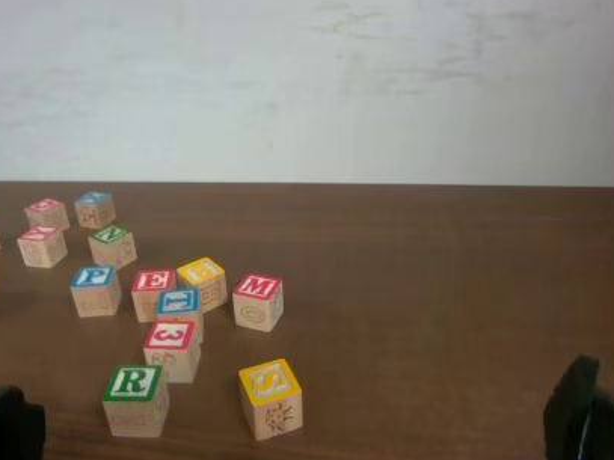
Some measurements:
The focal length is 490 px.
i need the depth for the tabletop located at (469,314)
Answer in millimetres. 398 mm
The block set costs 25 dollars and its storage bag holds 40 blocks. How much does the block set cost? 25 dollars
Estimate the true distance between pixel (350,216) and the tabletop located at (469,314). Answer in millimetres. 191 mm
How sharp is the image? The image is slightly soft, but the nearer letters are readable.
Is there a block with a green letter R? Yes, there is a block with a green R on top.
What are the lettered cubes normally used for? Playing and learning letters
